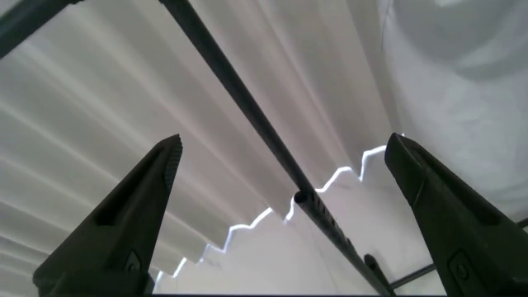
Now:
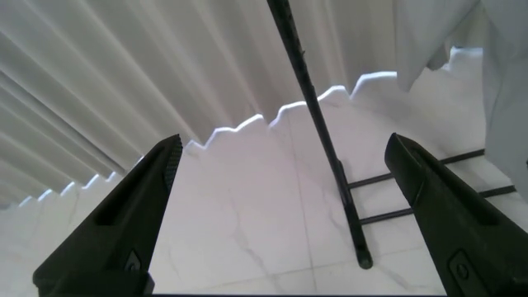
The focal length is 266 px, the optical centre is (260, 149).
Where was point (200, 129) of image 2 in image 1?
[214, 233]
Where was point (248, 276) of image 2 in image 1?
out of view
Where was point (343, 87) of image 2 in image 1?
[349, 168]
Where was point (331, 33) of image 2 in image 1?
[328, 126]
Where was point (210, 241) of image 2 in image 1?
out of view
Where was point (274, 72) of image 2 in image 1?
[279, 168]
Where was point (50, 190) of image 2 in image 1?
out of view
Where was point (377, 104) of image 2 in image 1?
[387, 181]
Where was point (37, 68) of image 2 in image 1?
[44, 220]
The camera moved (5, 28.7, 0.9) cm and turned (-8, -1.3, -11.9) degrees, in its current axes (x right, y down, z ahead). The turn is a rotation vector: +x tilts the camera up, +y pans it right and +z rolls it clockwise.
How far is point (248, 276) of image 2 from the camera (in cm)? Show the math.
In image 1: out of view, so can't triangulate
Depth: about 85.3 cm
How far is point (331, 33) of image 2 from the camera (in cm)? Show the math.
In image 1: (328, 126)
Lens distortion: small
With the camera's turn undone = (328, 126) rotated by (8, 1.3, 11.9) degrees = (343, 104)
Disparity in y = 104 - 33 = 71 px
Pixels from centre = 104 - 149 = -45 px
Depth = (focal length * move down - pixels from centre * move ahead) / disparity = (266 * 28.7 - (-45) * 0.9) / 71 = (7634.2 - (-40.5)) / 71 = 7674.7 / 71 = 108.1 cm
